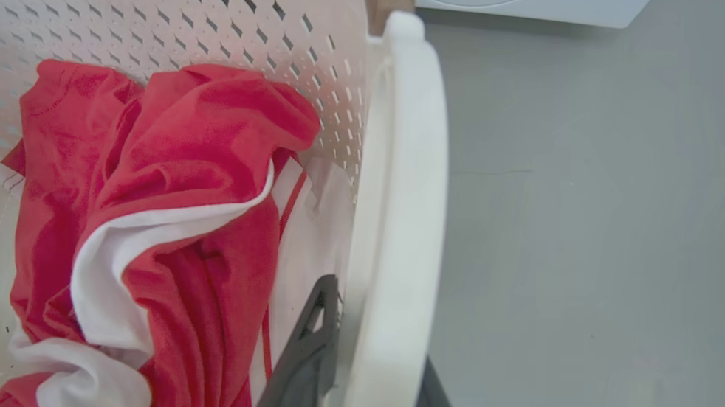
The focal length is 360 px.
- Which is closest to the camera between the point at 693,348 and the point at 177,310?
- the point at 177,310
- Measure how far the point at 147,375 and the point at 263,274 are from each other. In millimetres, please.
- 61 mm
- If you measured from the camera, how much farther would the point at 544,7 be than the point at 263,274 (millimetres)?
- 50 mm
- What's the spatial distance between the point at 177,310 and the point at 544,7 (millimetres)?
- 240 mm
